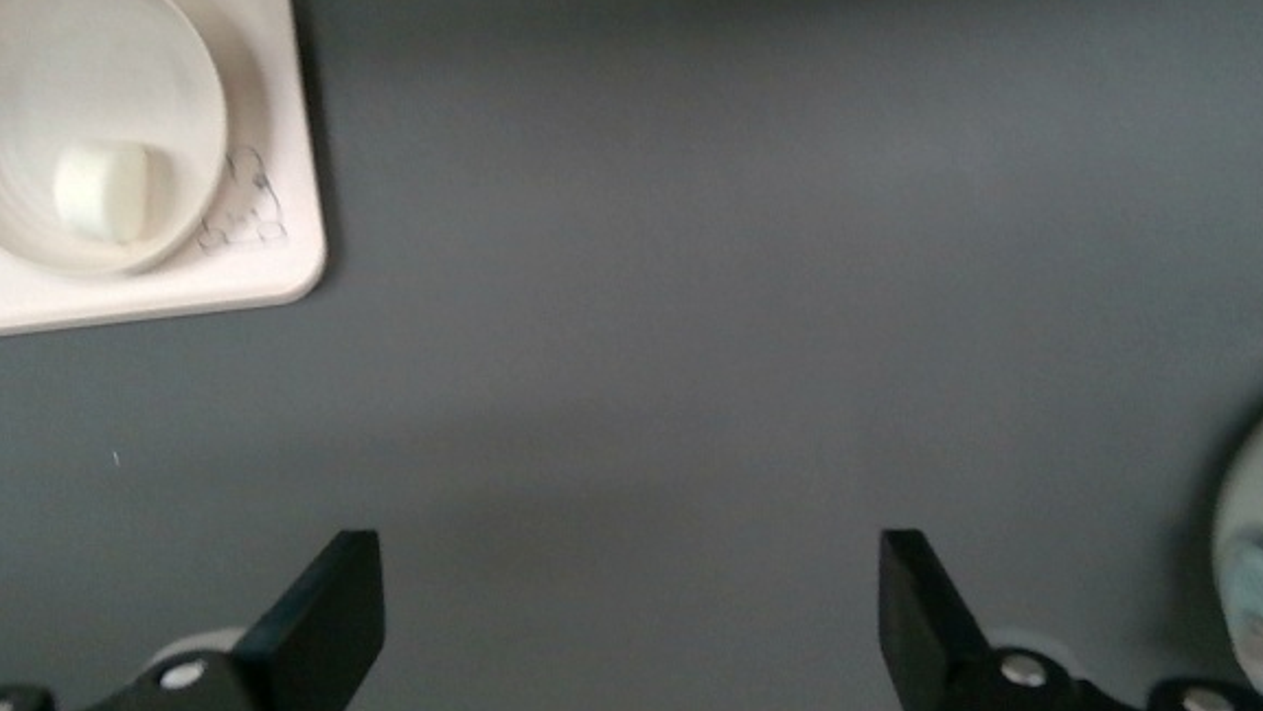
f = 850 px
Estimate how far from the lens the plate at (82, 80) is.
54.1 cm.

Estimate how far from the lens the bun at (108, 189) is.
54.8 cm.

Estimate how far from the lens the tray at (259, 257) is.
54.7 cm.

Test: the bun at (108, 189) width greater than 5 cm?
Yes.

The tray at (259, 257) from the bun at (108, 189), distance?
11.0 cm.

